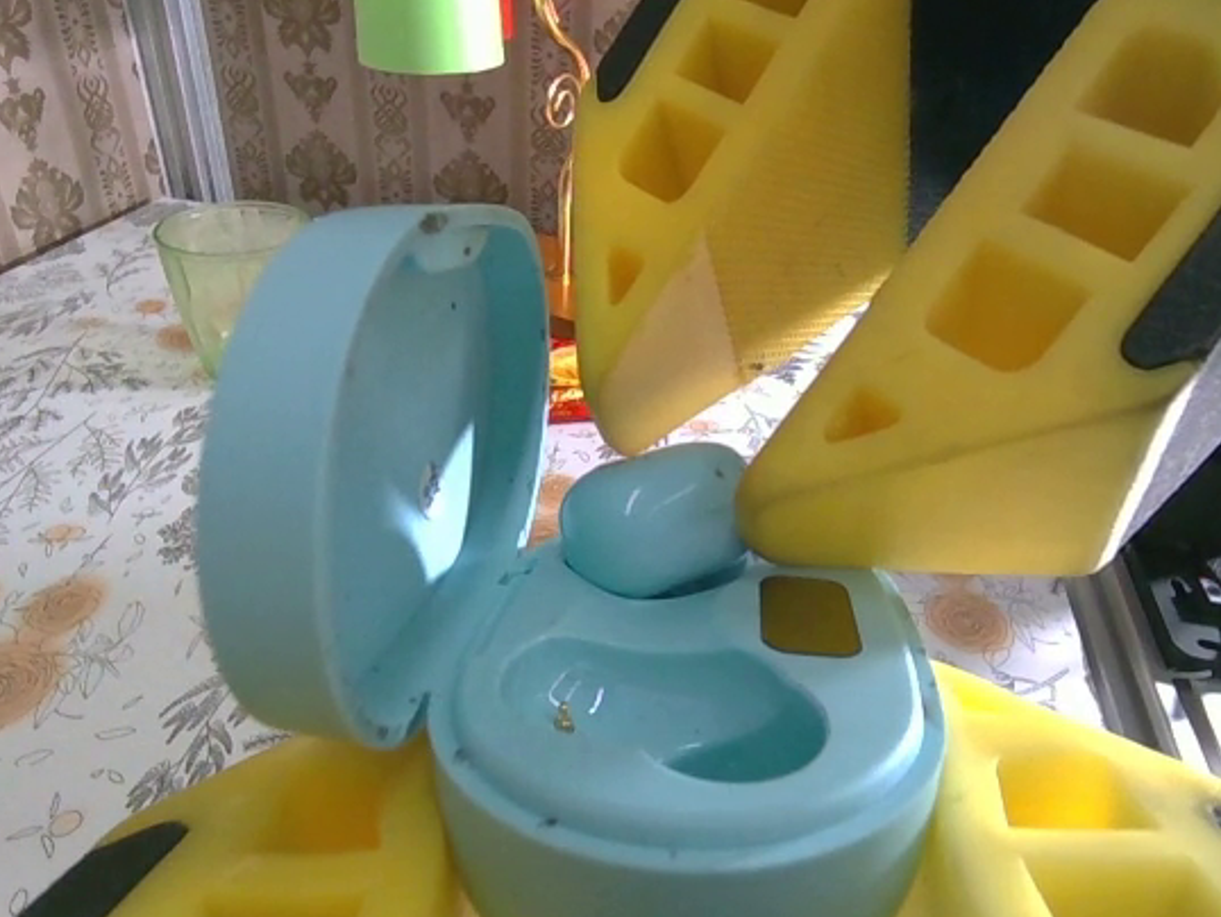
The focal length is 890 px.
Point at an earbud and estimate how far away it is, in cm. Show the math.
Position in the image: (650, 523)
Endpoints: (640, 457), (674, 591)
Size in the image = √((674 − 640)² + (591 − 457)²) = 138 px
Physical size ≈ 1.4 cm
Depth = focal length × physical size ÷ size in the image = 890 × 1.4 ÷ 138 = 9.0 cm
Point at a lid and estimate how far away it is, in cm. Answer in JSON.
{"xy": [377, 425], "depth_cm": 7.2}
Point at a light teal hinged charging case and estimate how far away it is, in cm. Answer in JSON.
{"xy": [688, 732], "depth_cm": 6.8}
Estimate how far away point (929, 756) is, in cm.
6.1
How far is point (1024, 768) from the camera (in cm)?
6.8
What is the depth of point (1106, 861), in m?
0.056
